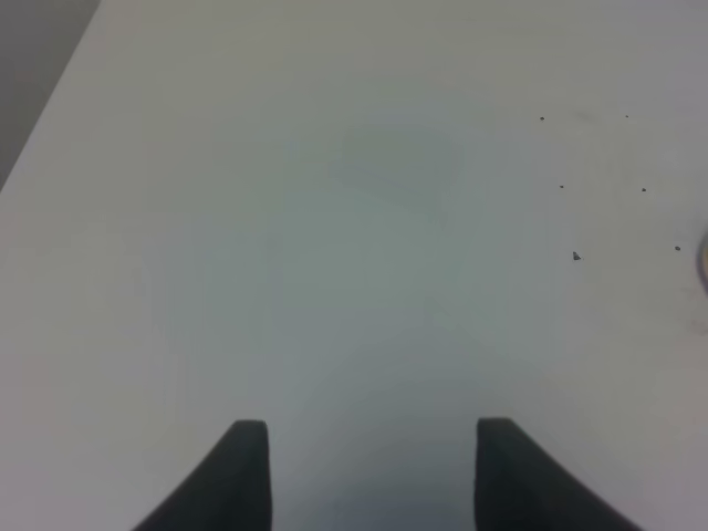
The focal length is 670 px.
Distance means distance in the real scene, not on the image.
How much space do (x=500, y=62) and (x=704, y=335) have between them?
27.0 cm

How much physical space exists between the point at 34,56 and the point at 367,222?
0.342 metres

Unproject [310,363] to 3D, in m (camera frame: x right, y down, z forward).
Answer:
(-0.025, 0.059, 0.394)

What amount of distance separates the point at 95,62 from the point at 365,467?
0.410 m

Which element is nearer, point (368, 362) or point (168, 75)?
point (368, 362)

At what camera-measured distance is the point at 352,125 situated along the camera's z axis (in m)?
0.513

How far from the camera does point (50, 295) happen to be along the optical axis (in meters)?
0.427

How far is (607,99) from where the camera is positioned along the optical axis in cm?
52.3

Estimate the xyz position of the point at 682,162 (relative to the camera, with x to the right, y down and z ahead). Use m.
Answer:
(0.234, -0.072, 0.483)

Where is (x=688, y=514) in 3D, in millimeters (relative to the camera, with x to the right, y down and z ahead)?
(168, 126, 340)

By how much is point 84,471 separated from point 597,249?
0.334 meters

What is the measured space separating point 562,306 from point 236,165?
247 mm

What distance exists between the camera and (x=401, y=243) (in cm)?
44.5

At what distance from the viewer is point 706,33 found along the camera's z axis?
22.27 inches

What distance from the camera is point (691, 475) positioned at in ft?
1.154

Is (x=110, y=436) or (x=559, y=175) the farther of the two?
(x=559, y=175)

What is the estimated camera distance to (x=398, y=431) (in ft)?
1.211

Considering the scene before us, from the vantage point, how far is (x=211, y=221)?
459mm

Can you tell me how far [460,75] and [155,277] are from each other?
28.9 cm

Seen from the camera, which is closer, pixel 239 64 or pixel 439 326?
pixel 439 326

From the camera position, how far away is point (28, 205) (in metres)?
0.473
